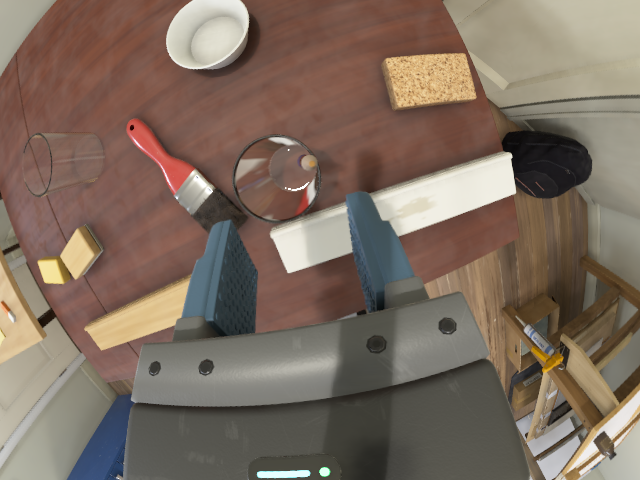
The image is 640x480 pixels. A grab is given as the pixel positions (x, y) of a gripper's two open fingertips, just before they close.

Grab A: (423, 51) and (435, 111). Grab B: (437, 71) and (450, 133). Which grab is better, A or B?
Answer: A

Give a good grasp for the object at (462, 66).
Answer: [[418, 51], [434, 113]]

